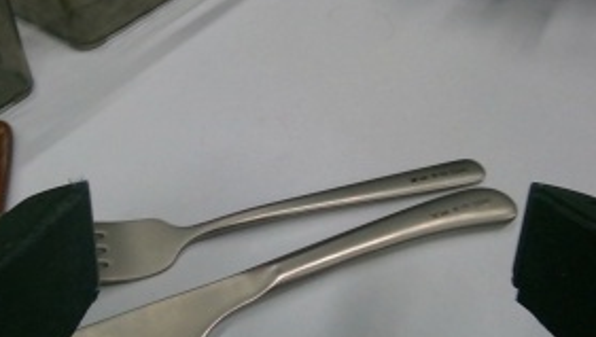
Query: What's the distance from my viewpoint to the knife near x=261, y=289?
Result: 15.1 cm
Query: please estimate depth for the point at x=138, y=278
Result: 14.9 cm
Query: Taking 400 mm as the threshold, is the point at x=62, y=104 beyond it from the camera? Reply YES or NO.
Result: NO
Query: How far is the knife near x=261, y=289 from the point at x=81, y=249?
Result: 8.2 cm
